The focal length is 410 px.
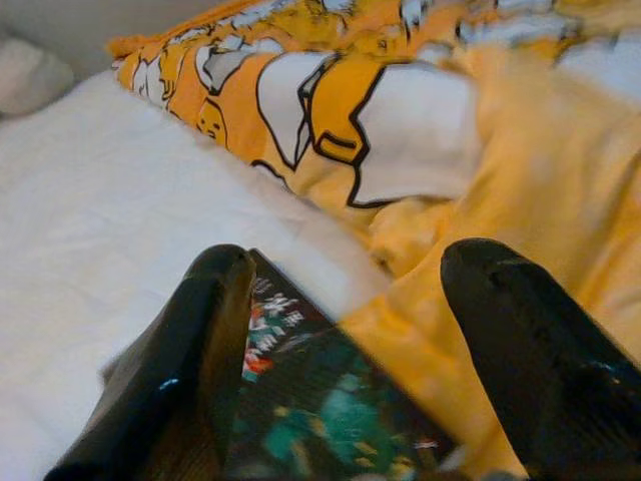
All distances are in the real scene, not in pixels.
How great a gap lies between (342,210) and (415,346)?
0.122 m

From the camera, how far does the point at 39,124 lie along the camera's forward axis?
0.867 metres

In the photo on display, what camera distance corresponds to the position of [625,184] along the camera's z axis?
0.503 ft

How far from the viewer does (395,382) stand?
199 millimetres

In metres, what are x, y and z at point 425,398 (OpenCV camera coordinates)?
(0.048, 0.073, 0.186)

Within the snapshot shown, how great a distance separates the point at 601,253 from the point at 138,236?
40.6 centimetres

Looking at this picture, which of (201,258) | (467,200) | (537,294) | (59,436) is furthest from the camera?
(59,436)

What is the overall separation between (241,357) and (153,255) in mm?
337

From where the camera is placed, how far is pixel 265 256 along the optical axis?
0.331 metres

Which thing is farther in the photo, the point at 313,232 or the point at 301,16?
the point at 301,16

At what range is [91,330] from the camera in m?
0.344

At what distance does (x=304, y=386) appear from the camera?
219 mm

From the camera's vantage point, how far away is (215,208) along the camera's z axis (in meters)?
0.418

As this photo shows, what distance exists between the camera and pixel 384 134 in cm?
25.0

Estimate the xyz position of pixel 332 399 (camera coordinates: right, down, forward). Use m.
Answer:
(0.006, 0.081, 0.207)

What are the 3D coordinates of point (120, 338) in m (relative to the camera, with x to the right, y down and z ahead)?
(-0.158, 0.079, 0.325)

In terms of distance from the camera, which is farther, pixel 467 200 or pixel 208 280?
pixel 467 200

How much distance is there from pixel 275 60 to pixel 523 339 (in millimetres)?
358

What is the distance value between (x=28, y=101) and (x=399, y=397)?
110.5 centimetres

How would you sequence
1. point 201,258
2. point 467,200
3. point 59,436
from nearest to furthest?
point 201,258 < point 467,200 < point 59,436

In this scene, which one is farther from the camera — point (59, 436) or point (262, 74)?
point (262, 74)

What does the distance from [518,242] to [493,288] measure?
0.085m

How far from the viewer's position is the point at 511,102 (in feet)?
0.610
